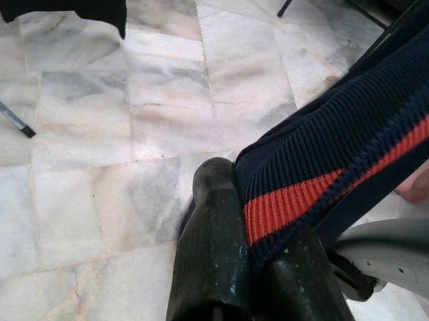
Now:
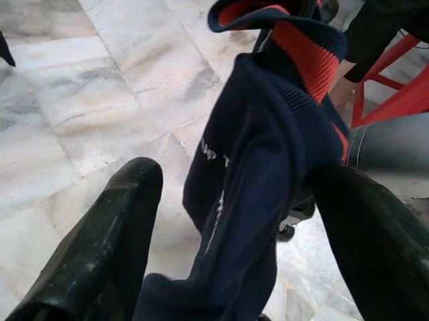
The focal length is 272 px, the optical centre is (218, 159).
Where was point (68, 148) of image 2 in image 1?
[134, 130]
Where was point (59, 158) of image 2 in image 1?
[123, 136]
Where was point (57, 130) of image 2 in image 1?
[133, 110]
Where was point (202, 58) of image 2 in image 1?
[289, 91]
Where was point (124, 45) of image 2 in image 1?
[220, 57]
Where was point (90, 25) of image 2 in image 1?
[198, 31]
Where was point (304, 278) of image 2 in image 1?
out of view
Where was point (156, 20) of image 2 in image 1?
[258, 44]
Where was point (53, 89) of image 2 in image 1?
[144, 74]
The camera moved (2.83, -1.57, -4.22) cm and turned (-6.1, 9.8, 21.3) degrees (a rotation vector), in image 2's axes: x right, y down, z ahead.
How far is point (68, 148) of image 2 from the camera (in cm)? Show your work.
In image 1: (134, 130)
Lens distortion: small
With the camera's turn undone = (134, 130) rotated by (6.1, -9.8, -21.3) degrees = (68, 142)
Disparity in y = 142 - 148 = -6 px, too small to triangulate
Depth ~ 80.6 cm
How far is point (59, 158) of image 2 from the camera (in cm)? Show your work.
In image 1: (123, 136)
Lens distortion: small
With the camera's turn undone = (123, 136) rotated by (6.1, -9.8, -21.3) degrees = (59, 153)
Disparity in y = 153 - 158 = -5 px, too small to triangulate
Depth ~ 78.8 cm
